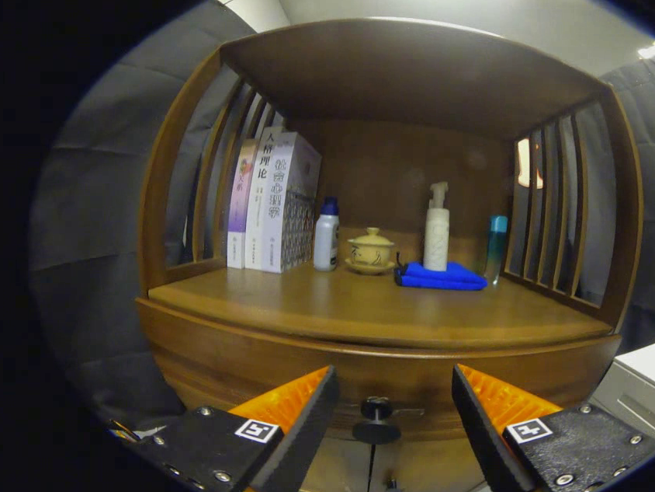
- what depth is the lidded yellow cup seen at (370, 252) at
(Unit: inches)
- Maybe 16.0 inches.
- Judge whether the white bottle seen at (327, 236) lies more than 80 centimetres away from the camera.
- no
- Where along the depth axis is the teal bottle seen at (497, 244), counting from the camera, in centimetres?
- The camera is 38.9 centimetres from the teal bottle seen at (497, 244).
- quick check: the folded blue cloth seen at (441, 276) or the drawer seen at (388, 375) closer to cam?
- The drawer, by the look of it.
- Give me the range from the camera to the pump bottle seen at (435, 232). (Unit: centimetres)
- It's about 41.8 centimetres away.
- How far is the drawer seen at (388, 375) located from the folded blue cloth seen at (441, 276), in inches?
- Estimated: 9.2 inches.
